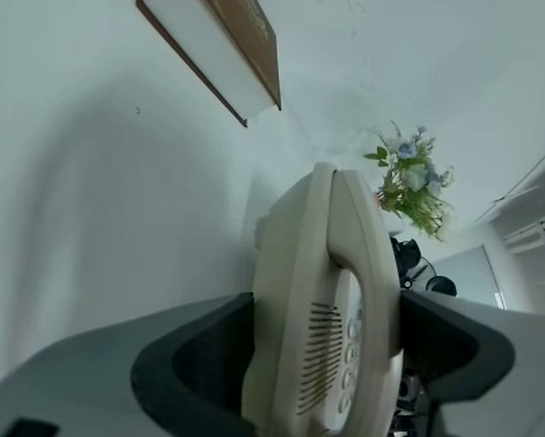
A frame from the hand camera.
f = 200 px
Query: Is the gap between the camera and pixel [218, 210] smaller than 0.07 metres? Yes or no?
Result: No.
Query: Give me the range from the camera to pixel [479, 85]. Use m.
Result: Roughly 0.292 metres.
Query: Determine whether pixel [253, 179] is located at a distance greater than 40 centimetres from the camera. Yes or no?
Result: No.
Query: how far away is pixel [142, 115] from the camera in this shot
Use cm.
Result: Close to 11.1 centimetres.
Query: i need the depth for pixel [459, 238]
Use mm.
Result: Looks like 2160 millimetres.
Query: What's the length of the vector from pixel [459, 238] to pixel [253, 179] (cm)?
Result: Approximately 329.6 centimetres.
